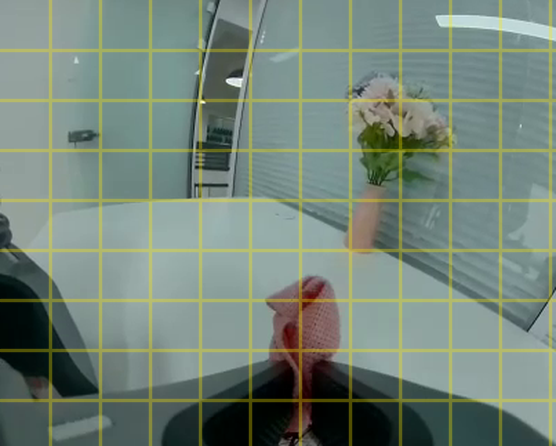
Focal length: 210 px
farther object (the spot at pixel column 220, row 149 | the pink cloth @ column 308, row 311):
The spot at pixel column 220, row 149
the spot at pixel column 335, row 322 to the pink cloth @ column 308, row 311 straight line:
1.6 cm
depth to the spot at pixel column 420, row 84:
32.5 cm
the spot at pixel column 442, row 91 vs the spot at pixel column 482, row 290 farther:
The spot at pixel column 442, row 91
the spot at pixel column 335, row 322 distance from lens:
9.7 cm
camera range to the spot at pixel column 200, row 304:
19.5 cm
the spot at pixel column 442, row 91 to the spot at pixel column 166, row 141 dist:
171.4 cm
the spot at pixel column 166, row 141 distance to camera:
151.1 cm
